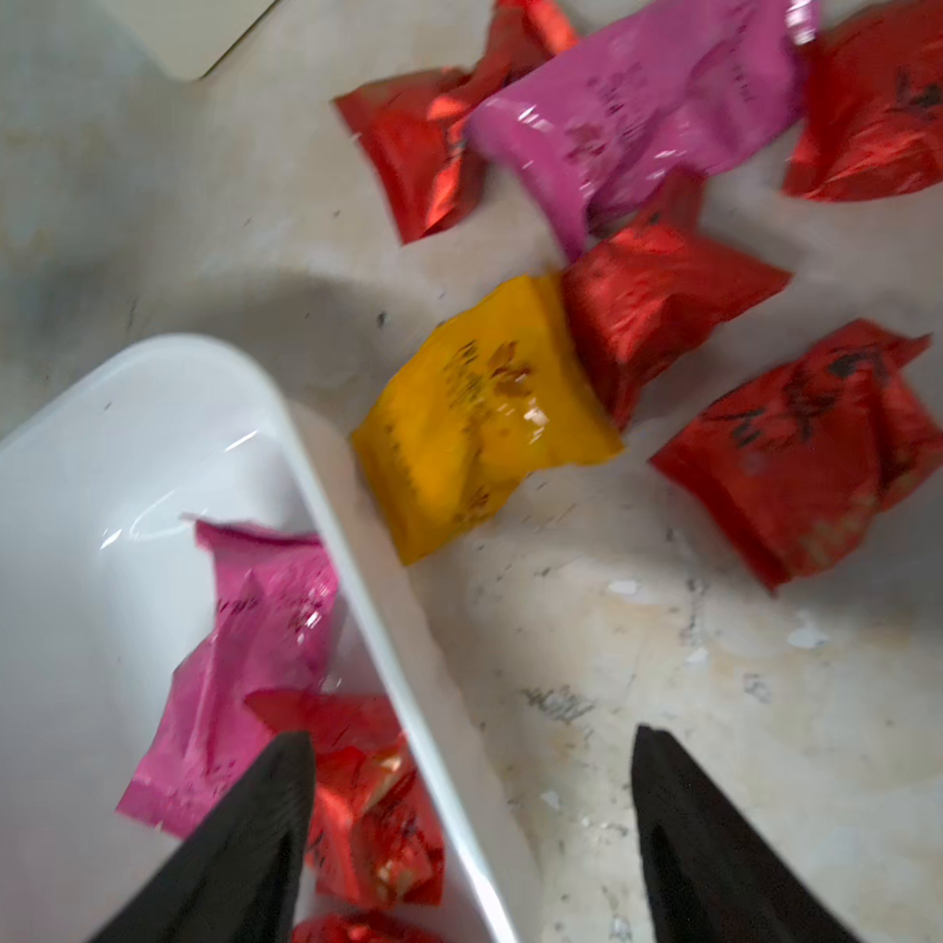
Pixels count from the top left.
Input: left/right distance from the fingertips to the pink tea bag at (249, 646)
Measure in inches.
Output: 2.6 in to the left
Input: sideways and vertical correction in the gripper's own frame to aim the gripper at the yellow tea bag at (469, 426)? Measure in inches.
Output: 0.3 in to the right and 1.0 in up
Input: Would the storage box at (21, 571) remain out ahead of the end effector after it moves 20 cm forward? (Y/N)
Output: N
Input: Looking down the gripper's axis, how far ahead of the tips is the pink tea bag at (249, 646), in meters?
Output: 0.071 m
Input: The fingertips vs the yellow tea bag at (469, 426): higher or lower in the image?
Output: lower
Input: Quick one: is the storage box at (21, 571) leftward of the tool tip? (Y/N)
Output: Y
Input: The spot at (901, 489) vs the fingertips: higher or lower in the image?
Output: higher
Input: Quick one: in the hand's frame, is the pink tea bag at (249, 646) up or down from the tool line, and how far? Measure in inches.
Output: 1.7 in down
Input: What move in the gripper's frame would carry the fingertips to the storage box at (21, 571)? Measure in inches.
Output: 6.6 in to the left, 1.6 in down and 4.1 in forward
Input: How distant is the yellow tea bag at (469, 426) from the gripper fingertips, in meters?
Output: 0.090 m
